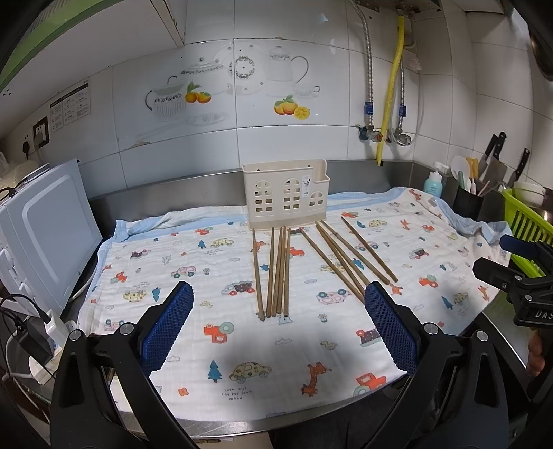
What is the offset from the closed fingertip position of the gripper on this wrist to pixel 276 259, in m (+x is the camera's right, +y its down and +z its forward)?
(-0.004, 0.035, 0.274)

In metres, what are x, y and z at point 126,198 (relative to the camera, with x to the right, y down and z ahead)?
(-0.411, -0.068, 0.467)

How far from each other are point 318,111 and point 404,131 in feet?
1.17

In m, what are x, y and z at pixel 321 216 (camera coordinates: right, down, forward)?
(0.105, -0.016, 0.517)

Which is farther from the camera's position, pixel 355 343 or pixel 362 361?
pixel 355 343

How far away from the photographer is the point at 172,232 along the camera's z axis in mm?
485

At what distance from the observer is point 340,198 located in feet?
2.06

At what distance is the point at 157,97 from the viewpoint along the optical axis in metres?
0.39

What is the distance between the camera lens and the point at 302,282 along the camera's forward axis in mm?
352

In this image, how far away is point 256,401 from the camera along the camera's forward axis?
17.9 cm

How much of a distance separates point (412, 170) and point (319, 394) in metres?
0.79

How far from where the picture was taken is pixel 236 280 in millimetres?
354

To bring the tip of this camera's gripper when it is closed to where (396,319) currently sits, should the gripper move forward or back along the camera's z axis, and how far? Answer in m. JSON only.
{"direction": "back", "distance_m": 0.060}

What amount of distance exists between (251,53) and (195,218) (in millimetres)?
453

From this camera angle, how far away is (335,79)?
490 millimetres

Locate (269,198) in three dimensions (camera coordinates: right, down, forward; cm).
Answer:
(-2.1, -5.4, 45.5)

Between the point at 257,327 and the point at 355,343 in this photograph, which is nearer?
the point at 355,343

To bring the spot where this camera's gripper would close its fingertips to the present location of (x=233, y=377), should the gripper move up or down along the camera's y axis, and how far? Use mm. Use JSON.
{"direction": "down", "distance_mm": 153}

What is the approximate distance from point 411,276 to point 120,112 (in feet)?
2.50

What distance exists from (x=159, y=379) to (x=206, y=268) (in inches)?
8.89

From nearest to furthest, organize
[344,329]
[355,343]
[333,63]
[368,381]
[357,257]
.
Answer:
[368,381], [355,343], [344,329], [357,257], [333,63]

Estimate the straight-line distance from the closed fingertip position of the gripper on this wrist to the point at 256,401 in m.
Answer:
0.18

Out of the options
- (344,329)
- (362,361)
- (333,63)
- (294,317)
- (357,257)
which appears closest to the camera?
(362,361)

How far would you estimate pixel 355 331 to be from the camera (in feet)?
0.85

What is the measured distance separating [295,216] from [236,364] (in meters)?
0.34

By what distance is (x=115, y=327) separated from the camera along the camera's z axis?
0.24 metres

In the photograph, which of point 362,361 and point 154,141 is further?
point 154,141
